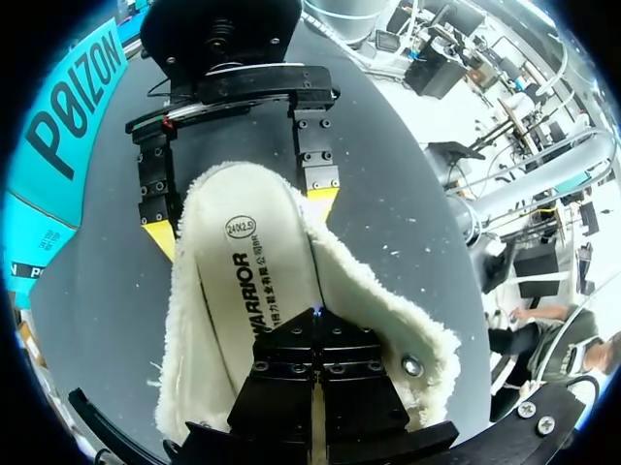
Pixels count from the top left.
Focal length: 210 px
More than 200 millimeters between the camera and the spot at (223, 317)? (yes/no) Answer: No.
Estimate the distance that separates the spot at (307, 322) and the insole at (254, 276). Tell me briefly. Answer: Estimated: 34 millimeters.
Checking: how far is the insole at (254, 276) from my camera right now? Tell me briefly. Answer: Around 99 millimeters.
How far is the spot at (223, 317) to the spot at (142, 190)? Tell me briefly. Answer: Looks like 85 millimeters.
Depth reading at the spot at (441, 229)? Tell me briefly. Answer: 187 millimeters.
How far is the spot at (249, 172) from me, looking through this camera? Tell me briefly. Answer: About 96 millimeters from the camera.
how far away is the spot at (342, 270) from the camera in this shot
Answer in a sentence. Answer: It's about 86 millimeters away.
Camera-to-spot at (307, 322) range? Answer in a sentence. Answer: I'd estimate 91 millimeters.
